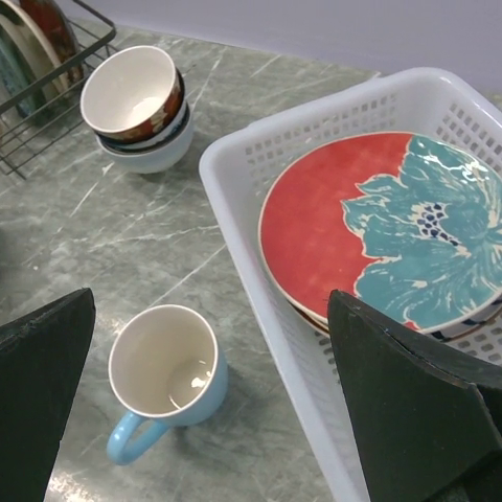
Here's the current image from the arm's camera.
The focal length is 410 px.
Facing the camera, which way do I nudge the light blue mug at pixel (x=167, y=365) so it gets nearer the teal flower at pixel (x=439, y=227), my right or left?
Left.
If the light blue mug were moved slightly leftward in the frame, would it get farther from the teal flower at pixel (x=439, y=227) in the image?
Yes.
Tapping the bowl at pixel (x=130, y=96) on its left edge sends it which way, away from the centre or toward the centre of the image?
Toward the centre.
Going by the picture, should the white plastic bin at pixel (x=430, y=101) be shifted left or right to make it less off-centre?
Left.
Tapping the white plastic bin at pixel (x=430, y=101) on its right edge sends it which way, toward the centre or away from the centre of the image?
Toward the centre.
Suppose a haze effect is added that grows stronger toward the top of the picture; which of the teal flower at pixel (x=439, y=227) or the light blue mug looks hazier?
The teal flower.
